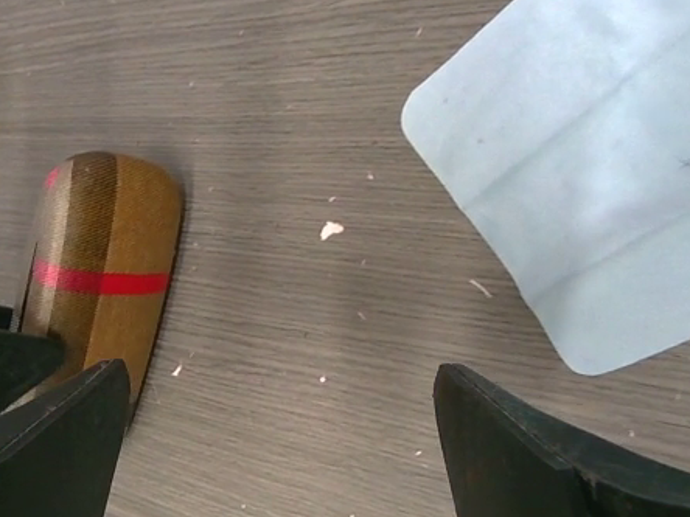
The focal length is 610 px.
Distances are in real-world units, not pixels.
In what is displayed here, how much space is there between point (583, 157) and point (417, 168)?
5.8 centimetres

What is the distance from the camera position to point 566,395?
22.0cm

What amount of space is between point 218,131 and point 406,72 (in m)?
0.088

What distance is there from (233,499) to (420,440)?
0.327 ft

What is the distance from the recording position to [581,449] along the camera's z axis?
0.092 m

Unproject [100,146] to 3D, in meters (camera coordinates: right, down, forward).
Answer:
(-0.125, -0.057, 0.305)

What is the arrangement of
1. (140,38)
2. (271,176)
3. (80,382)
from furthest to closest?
(140,38)
(271,176)
(80,382)

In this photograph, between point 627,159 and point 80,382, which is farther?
point 627,159

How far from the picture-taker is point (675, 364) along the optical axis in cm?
20.6

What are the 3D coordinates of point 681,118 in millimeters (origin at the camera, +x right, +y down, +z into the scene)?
(105, -44, 205)

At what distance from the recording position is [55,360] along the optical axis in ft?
0.783

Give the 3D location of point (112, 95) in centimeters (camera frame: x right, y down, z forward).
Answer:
(-11.6, -8.1, 30.0)

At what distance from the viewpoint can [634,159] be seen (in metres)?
0.210

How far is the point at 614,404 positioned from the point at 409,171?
111mm

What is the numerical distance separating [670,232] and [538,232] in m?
0.040

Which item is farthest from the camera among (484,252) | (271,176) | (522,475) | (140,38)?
(140,38)

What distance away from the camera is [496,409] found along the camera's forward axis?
4.36 inches

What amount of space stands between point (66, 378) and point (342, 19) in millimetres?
188

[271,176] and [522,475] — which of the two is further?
[271,176]

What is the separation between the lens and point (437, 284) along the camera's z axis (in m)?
0.237

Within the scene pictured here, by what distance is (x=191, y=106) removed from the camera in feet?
0.921

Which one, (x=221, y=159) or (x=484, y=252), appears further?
(x=221, y=159)

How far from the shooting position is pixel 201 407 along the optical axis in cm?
28.5
